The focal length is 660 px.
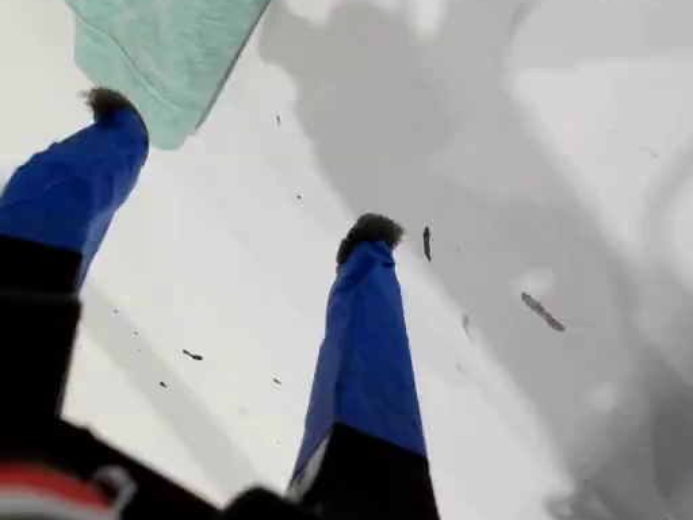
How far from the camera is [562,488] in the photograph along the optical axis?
0.211 meters

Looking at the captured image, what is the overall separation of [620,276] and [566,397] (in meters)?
0.043

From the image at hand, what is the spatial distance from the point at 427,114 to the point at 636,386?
0.315 feet

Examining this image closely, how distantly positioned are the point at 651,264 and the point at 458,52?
0.240ft

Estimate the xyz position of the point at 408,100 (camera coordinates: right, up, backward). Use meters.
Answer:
(0.017, 0.043, -0.183)

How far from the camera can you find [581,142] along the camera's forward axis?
0.166 meters

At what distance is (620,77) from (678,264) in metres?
0.049

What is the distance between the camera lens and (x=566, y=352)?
0.630ft

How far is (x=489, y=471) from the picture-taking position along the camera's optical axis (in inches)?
8.72

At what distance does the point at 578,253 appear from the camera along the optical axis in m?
0.178

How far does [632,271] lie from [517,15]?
71 millimetres

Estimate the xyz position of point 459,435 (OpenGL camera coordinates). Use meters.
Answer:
(0.038, -0.059, -0.221)

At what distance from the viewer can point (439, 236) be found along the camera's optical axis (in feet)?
0.639

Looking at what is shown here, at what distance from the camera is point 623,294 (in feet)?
0.582

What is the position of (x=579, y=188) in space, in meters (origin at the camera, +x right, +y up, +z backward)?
(0.059, 0.018, -0.171)

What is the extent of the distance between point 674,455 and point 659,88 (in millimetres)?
104

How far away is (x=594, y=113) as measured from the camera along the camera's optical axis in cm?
16.2

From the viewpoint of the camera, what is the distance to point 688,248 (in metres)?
0.165
